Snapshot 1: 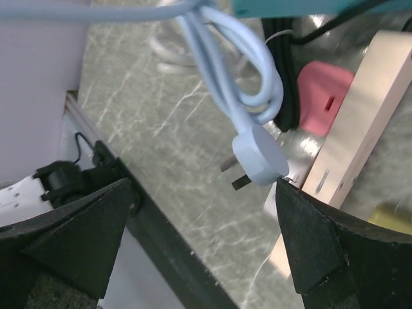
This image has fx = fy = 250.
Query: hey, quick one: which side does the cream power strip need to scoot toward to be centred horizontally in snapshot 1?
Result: left
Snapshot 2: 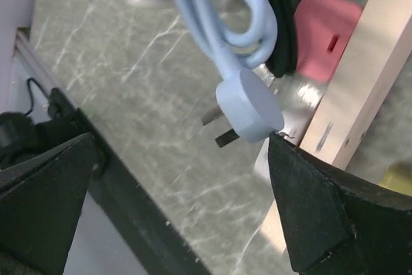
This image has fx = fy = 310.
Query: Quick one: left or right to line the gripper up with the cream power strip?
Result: right
